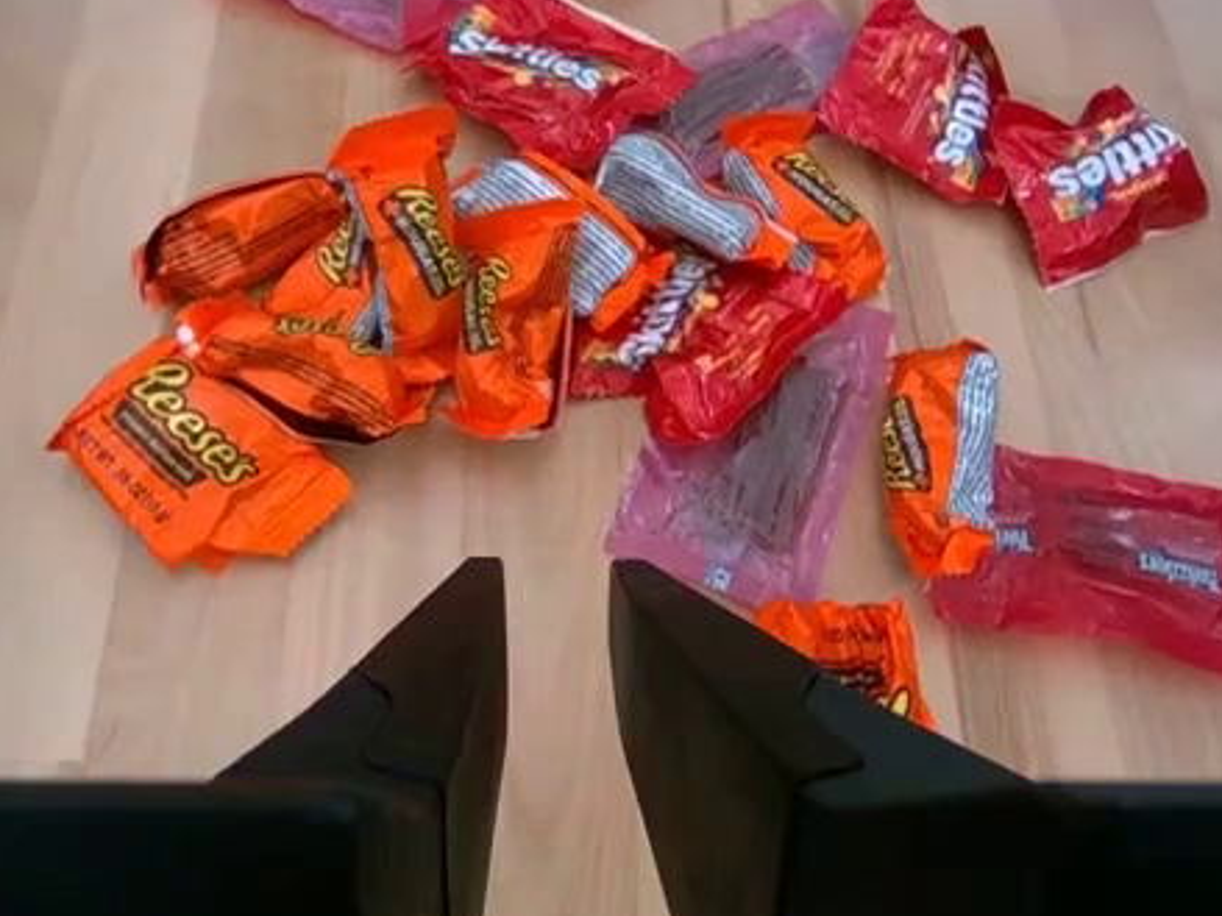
> Should the pinkish-mauve wrapper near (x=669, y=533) go down or up in the frame in order to reach the red packet near (x=1103, y=171)?
A) up B) down
A)
> The pinkish-mauve wrapper stays where it is. Does the orange packet near (x=218, y=485) need to be moved left or right to reach it?
A) left B) right
B)
> If the gripper fingers can only open to 6.2 cm, is the orange packet near (x=218, y=485) too wide to fit between them?
A) Yes B) No
B)
> Pretend the robot grabs the pinkish-mauve wrapper and brings it to the red packet near (x=1103, y=171). Does the gripper carry it left or right in the frame?
A) left B) right
B)
> Relative to the photo, should the red packet near (x=1103, y=171) be pushed down or up so it arrives at the orange packet near (x=218, y=485)?
A) down B) up
A)
